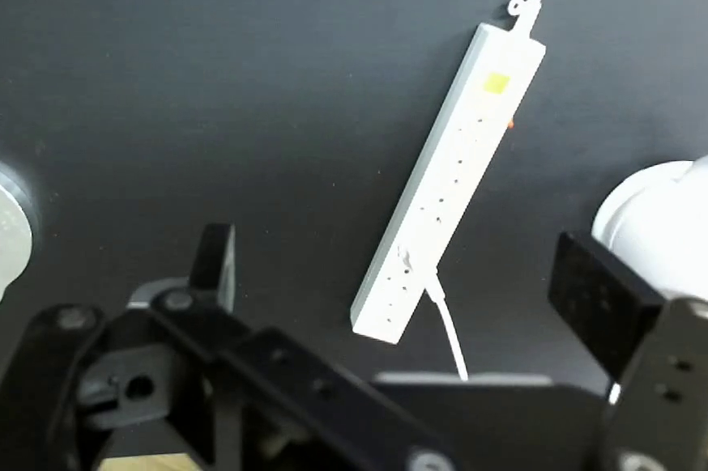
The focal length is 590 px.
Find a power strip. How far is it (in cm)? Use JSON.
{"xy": [505, 55], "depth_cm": 50.1}
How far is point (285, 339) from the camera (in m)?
0.097
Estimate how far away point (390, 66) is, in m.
0.537
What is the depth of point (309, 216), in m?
0.604
